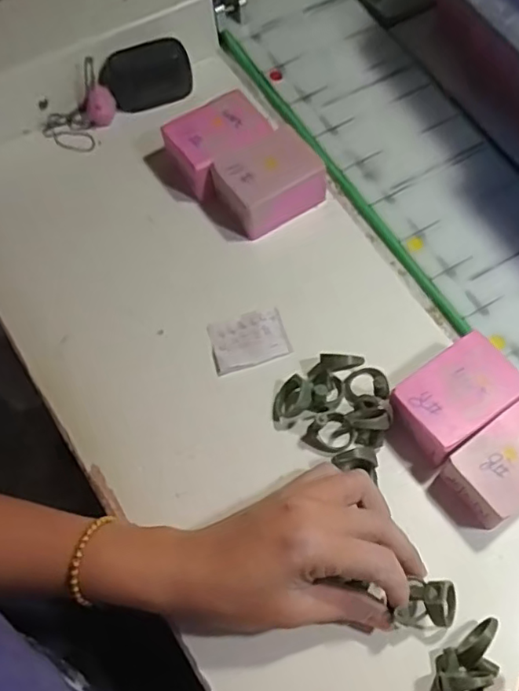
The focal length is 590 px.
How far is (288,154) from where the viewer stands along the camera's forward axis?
1.486 feet

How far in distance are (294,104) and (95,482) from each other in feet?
1.108

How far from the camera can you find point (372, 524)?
0.992ft

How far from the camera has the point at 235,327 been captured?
422 millimetres

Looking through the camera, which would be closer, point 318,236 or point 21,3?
point 318,236

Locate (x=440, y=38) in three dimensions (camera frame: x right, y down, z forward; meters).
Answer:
(0.165, -0.259, 0.568)

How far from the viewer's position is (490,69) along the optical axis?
53.9 cm

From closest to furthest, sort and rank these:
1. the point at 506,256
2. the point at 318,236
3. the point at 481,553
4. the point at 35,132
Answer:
the point at 481,553 < the point at 506,256 < the point at 318,236 < the point at 35,132

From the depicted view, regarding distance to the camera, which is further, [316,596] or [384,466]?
[384,466]

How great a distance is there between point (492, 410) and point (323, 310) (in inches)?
6.12

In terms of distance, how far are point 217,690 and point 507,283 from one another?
328 mm

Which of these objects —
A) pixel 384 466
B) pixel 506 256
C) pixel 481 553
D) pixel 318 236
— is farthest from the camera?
pixel 318 236

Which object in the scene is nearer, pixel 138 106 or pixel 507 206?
pixel 507 206

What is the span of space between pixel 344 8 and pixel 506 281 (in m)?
0.300

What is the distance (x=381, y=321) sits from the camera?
0.433m

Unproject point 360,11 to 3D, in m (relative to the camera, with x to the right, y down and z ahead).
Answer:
(0.093, -0.272, 0.564)

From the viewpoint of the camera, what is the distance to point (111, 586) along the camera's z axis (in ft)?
0.992

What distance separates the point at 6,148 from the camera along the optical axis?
1.745ft

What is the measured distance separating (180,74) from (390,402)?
1.079 feet

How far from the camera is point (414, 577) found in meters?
0.314

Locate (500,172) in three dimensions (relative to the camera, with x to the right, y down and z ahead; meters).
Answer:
(0.190, -0.129, 0.472)

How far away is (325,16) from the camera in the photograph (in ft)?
1.860

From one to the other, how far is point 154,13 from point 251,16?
8.1 centimetres
